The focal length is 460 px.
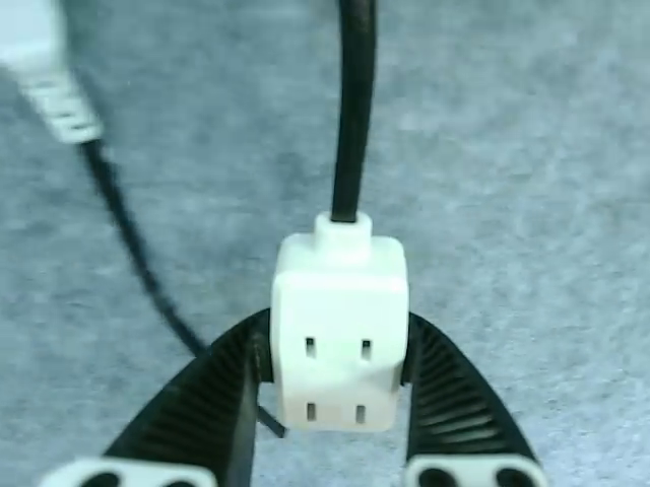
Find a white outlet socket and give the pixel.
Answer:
(340, 304)

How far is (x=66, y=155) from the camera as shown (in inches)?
4.67

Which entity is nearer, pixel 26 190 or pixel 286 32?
pixel 286 32

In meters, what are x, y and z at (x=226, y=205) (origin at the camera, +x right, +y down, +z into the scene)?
(-0.031, -0.011, 0.128)

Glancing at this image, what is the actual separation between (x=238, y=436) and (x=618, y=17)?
119mm

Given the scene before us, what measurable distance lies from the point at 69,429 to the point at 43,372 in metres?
0.037

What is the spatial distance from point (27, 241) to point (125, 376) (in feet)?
0.211

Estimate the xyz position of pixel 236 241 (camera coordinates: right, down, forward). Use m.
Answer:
(-0.030, -0.001, 0.136)

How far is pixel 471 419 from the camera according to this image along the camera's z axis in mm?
89

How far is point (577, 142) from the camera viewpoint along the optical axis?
0.119 metres

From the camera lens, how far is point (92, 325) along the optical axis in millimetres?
156

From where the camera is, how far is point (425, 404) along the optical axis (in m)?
0.092

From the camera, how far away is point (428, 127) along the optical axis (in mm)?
115

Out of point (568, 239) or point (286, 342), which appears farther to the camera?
point (568, 239)

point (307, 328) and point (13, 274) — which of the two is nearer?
point (307, 328)

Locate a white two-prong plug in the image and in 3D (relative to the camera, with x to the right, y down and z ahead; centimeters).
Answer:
[46,80], at (-6.2, -3.5, 9.7)

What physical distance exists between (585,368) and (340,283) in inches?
5.08

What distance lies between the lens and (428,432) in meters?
0.085

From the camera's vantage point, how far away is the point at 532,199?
5.08 inches
